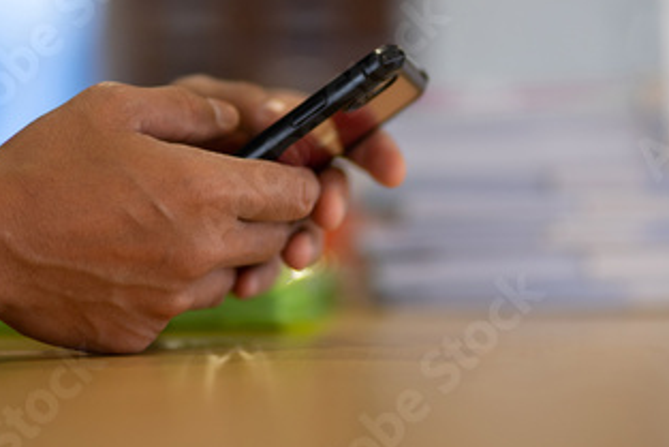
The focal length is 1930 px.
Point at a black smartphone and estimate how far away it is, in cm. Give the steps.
Position in the image: (343, 112)
Endpoints: (242, 157), (417, 67)
Size in the image = √((417 - 242)² + (157 - 67)²) = 197 px
Real size ≈ 9.5 cm
Depth = focal length × real size / size in the image = 1930 × 9.5 / 197 = 93.1 cm
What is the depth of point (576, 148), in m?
1.248
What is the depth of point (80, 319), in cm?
92.2
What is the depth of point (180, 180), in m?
0.895
